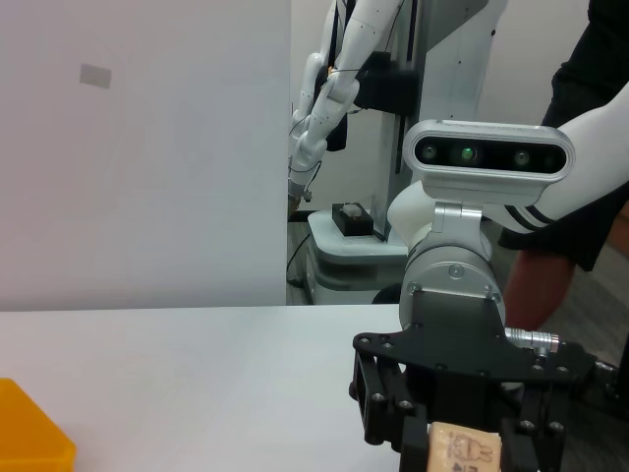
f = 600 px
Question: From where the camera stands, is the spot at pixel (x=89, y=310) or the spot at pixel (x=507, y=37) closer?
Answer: Looks like the spot at pixel (x=89, y=310).

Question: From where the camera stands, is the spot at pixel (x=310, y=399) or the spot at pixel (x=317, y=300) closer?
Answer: Looks like the spot at pixel (x=310, y=399).

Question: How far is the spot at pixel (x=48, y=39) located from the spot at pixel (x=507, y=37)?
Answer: Roughly 99.6 in in a straight line.

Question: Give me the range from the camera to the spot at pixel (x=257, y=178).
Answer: Roughly 27.4 in from the viewpoint.

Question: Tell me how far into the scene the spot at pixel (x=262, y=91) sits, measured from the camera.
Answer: That's 25.8 in.

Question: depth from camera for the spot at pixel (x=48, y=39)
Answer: Maybe 24.1 in.

